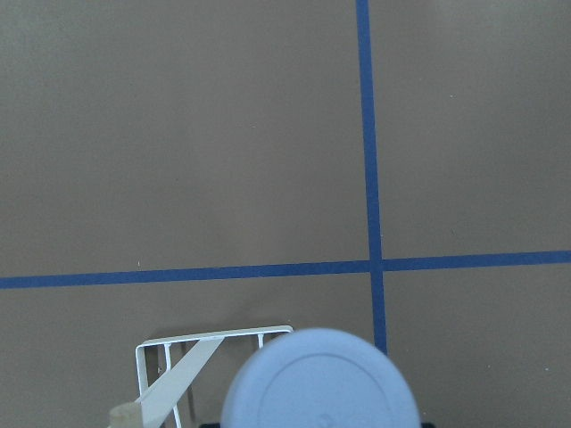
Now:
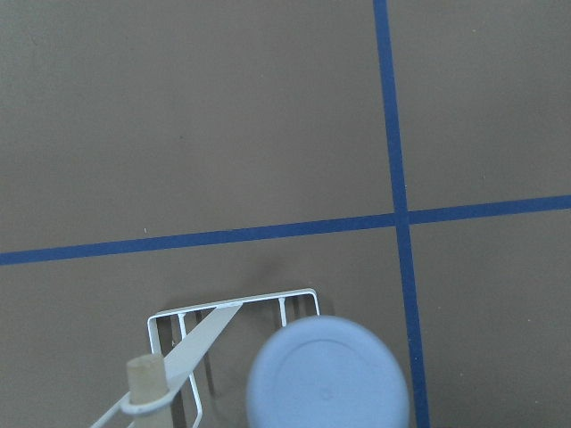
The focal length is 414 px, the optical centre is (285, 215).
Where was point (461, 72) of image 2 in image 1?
[437, 134]
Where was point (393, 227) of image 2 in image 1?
[368, 273]
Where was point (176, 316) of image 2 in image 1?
[162, 345]
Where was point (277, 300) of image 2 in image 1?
[256, 335]
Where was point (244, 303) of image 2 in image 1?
[226, 337]
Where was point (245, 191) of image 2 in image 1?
[233, 232]
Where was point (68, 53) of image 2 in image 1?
[76, 95]
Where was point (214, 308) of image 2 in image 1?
[198, 341]
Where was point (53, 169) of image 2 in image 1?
[56, 202]
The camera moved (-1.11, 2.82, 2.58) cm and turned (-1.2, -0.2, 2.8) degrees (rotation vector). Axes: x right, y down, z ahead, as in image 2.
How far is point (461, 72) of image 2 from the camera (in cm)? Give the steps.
Match in image 1: (437, 134)
Lens distortion: small
Corrected for the turn = (437, 134) rotated by (1.2, 0.2, -2.8) degrees = (435, 117)
Parallax in y = 117 - 72 = 45 px
Pixels from centre = 117 - 215 = -98 px
Depth = (focal length · move down - pixels from centre · move ahead) / parallax = (414 · 2.82 - (-98) · 2.58) / 45 = (1167.48 - (-252.84)) / 45 = 1420.32 / 45 = 31.6 cm
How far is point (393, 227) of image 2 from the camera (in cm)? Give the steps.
Match in image 1: (368, 273)
Lens distortion: small
Corrected for the turn = (368, 273) rotated by (1.2, 0.2, -2.8) degrees = (372, 260)
Parallax in y = 260 - 227 = 33 px
Pixels from centre = 260 - 215 = 45 px
Depth = (focal length · move down - pixels from centre · move ahead) / parallax = (414 · 2.82 - 45 · 2.58) / 33 = (1167.48 - 116.1) / 33 = 1051.38 / 33 = 31.9 cm
